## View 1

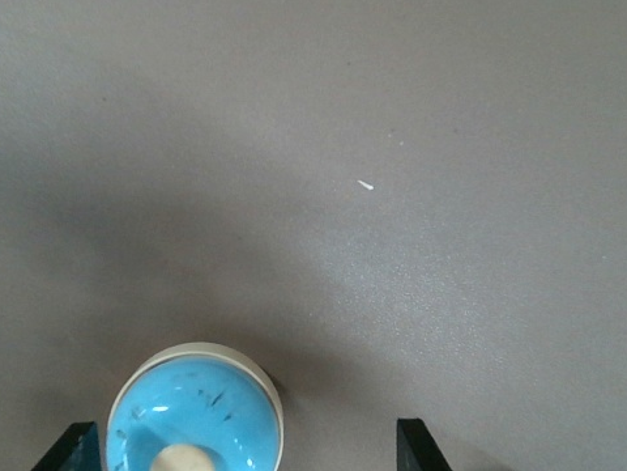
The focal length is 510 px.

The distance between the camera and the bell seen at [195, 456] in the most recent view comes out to 5.8 in.
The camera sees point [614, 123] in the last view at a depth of 8.0 in.
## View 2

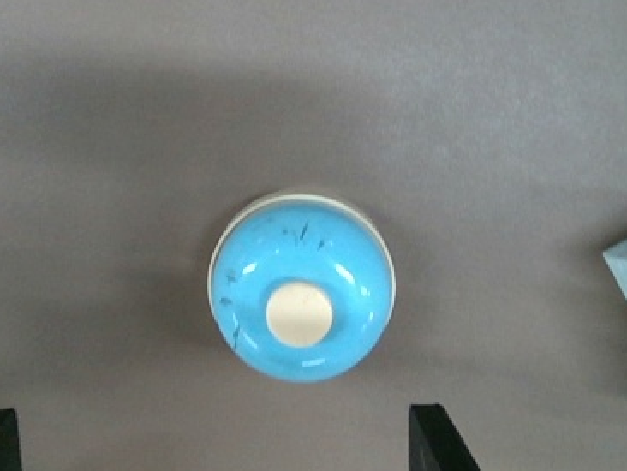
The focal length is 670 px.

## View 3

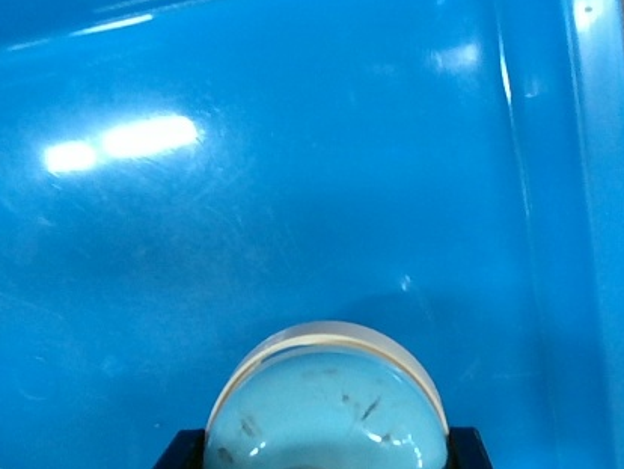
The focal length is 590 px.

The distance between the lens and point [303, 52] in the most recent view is 6.7 in.
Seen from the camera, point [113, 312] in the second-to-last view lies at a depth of 9.4 in.
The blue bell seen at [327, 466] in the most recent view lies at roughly 4.7 in from the camera.
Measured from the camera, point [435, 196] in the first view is 7.7 in away.
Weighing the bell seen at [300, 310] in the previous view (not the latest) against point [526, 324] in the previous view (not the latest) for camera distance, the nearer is the bell seen at [300, 310] in the previous view (not the latest).
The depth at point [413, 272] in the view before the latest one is 9.4 in.
